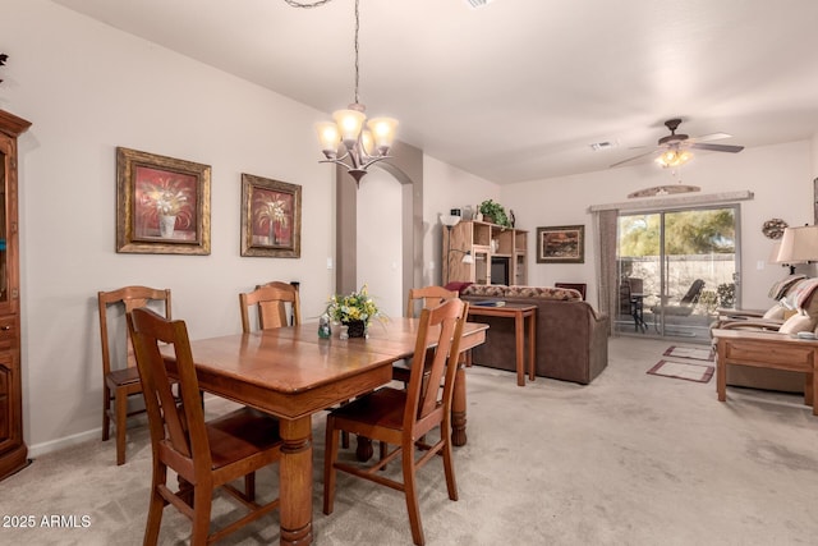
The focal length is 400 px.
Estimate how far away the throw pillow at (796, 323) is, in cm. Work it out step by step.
Endpoints: (778, 331), (813, 324)
Actual size ≈ 29.5 cm
Size in pixels = sqrt((813 - 778)^2 + (331 - 324)^2) = 36 px
Distance from the camera = focal length * actual size / size in pixels = 400 * 29.5 / 36 = 327.8 cm
